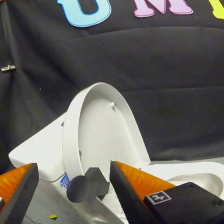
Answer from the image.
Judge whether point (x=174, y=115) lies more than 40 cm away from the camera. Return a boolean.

True

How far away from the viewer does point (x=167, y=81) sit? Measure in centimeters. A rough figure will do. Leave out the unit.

80

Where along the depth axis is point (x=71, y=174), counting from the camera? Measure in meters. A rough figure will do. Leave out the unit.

0.21

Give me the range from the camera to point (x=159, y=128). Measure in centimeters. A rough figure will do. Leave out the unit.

94

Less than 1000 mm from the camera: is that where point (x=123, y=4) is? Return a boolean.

True

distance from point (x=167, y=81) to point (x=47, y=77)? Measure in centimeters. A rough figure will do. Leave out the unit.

77

